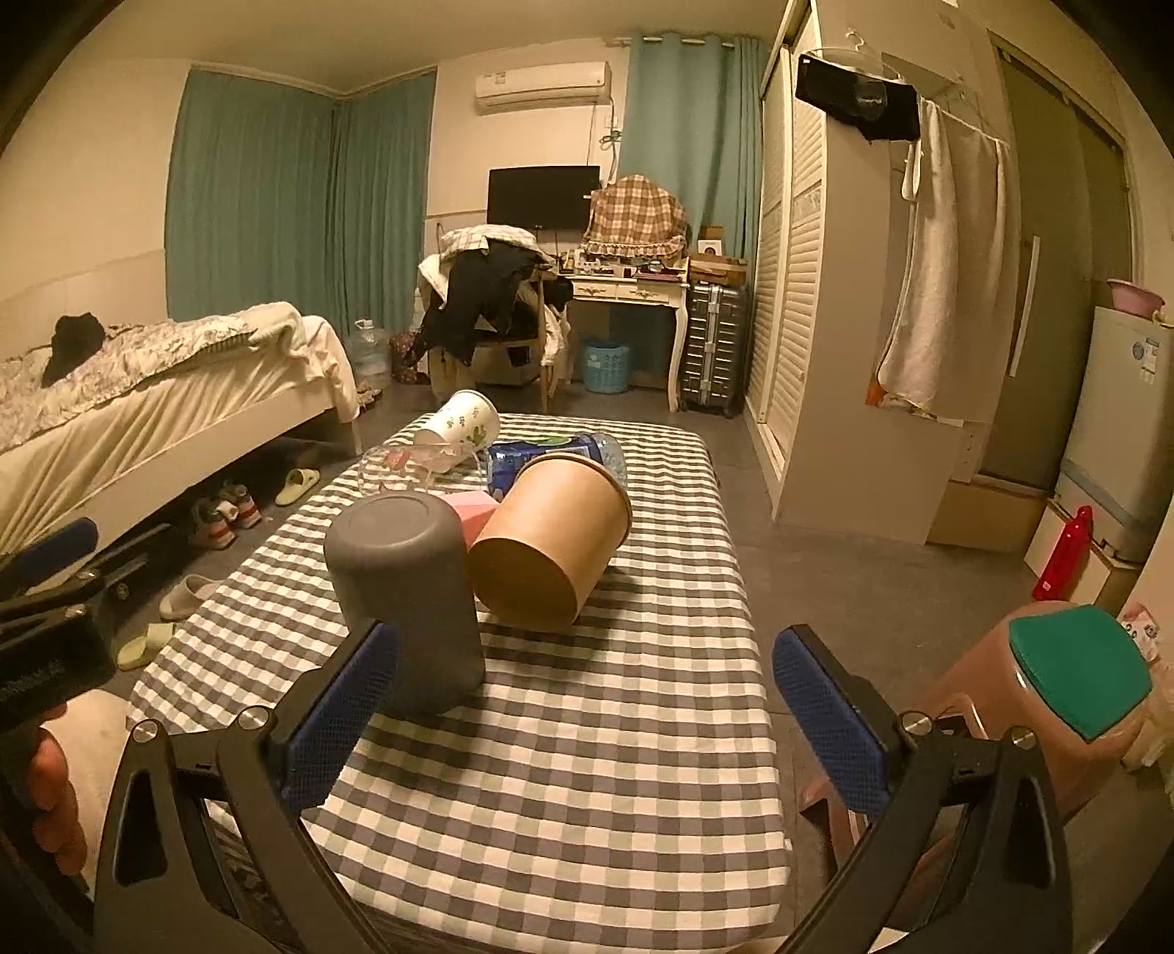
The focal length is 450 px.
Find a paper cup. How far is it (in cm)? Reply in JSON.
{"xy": [548, 544], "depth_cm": 24.0}
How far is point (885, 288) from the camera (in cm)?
99.3
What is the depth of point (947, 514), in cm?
123.0
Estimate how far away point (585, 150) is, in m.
2.27
